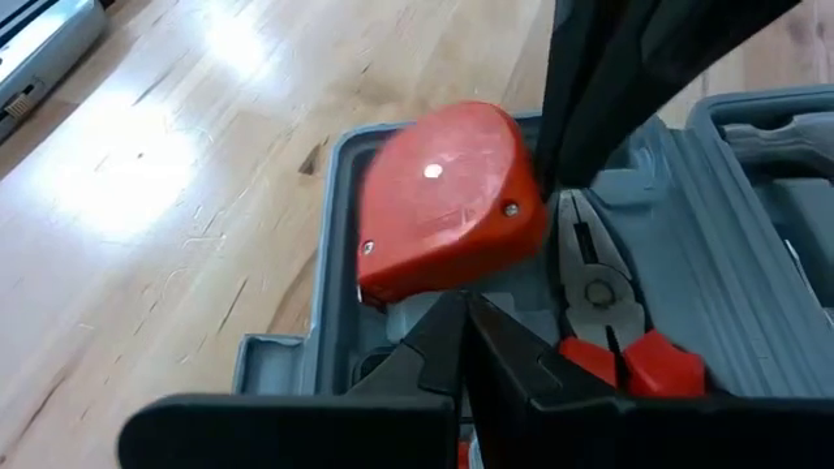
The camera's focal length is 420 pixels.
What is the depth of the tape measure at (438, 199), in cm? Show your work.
Actual size ≈ 5.4 cm
Endpoints: (360, 222), (533, 173)
Apparent size = √((533 − 360)² + (222 − 173)²) = 180 px
Distance from the camera = focal length × actual size ÷ apparent size = 420 × 5.4 ÷ 180 = 12.6 cm
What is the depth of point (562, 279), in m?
0.131
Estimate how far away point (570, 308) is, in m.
0.126
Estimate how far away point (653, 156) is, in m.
0.150
